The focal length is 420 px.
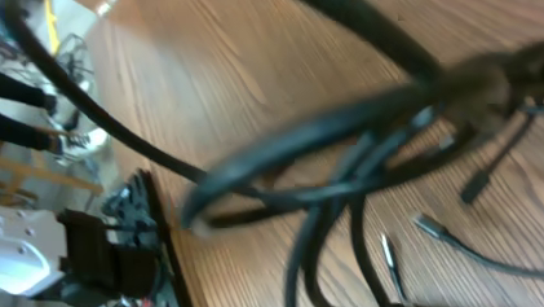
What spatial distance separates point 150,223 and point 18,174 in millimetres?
2162

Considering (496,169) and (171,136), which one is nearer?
(496,169)

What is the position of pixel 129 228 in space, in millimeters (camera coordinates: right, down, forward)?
(-171, 91, 501)

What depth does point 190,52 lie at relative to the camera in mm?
634

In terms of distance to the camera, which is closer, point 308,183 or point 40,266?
point 40,266

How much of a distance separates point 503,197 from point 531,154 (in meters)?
0.041

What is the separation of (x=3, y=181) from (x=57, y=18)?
1476 mm

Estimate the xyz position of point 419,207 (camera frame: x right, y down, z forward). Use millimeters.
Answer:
(132, 49, 373)

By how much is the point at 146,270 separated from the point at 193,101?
0.242 metres

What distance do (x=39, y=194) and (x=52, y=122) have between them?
0.444 m

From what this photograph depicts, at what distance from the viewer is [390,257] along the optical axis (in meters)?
0.374

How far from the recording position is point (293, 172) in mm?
462

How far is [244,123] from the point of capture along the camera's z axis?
0.526 metres

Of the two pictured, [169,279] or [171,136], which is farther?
[171,136]

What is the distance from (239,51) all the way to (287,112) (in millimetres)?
135

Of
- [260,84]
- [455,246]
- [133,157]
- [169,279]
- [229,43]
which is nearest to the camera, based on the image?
[455,246]

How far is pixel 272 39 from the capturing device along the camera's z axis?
54.2cm

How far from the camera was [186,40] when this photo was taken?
648 mm

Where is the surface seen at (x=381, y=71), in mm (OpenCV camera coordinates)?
(114, -84, 437)

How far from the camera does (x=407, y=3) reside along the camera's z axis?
1.453 ft

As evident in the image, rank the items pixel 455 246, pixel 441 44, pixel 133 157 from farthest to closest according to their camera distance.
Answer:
pixel 133 157
pixel 441 44
pixel 455 246

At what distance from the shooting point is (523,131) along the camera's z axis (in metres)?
0.344

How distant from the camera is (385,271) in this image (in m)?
0.373
